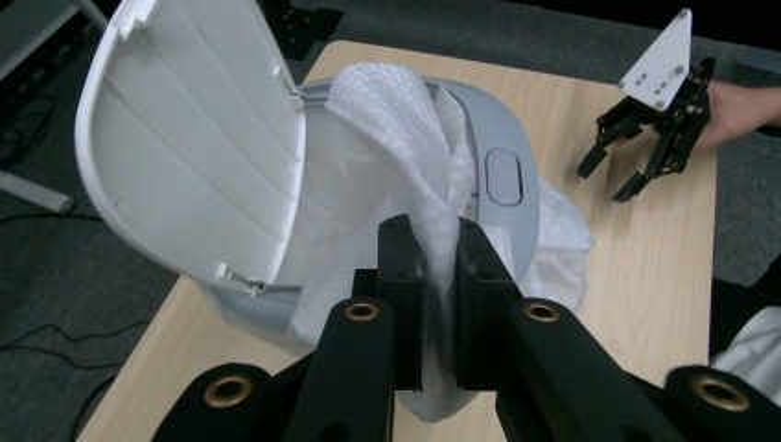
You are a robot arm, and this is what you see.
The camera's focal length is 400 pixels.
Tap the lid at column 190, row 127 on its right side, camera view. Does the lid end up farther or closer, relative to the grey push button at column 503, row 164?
farther
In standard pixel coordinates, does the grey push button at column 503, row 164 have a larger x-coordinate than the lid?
yes
